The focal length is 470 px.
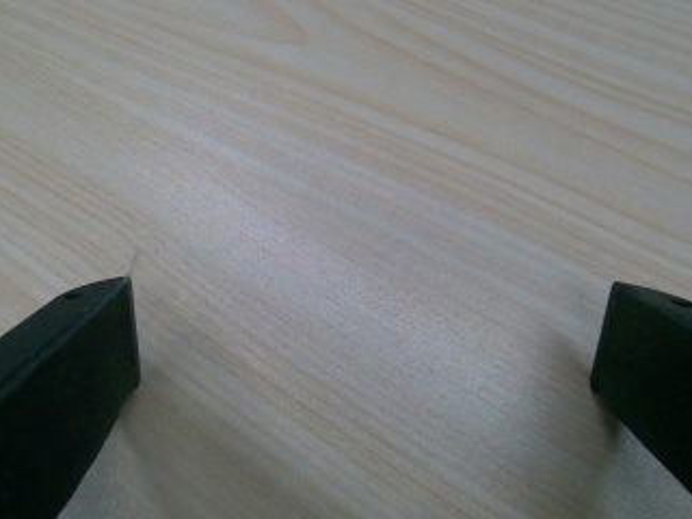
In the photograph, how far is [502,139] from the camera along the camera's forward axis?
12.9 cm

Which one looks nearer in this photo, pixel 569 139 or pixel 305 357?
pixel 305 357

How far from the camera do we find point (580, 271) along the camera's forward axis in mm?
112

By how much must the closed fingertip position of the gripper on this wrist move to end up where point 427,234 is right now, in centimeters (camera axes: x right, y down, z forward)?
(1.7, -1.2, 0.1)

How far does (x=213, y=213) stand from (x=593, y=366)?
0.296 ft

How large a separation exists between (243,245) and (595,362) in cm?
7.8

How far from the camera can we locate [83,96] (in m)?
0.128

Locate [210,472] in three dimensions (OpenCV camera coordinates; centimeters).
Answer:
(-2.6, 4.0, 8.7)

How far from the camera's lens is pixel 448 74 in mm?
139

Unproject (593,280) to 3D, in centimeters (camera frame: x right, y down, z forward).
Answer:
(5.7, 0.5, 11.1)

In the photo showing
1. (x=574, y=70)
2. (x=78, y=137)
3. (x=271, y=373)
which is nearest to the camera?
(x=271, y=373)

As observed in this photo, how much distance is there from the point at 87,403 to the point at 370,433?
0.052 meters

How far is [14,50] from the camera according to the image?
135mm

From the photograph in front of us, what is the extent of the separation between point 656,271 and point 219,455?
105 mm

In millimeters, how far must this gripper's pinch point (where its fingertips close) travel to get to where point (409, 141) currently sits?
43

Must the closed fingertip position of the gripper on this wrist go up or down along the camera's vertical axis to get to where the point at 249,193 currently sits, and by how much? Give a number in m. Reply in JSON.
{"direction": "up", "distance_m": 0.023}

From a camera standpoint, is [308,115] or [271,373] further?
[308,115]

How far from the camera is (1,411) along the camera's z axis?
0.049m

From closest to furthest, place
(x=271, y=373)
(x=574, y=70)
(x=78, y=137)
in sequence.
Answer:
1. (x=271, y=373)
2. (x=78, y=137)
3. (x=574, y=70)

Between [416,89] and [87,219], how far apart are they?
0.095 meters

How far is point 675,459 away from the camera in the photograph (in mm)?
72

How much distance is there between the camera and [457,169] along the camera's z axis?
124 mm

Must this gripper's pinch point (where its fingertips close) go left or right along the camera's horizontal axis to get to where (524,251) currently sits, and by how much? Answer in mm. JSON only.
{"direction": "right", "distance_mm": 40}

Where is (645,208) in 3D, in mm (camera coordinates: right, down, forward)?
(74, -13, 121)

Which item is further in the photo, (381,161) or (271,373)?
(381,161)

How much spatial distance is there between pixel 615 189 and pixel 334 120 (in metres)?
0.075

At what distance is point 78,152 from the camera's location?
0.119 m
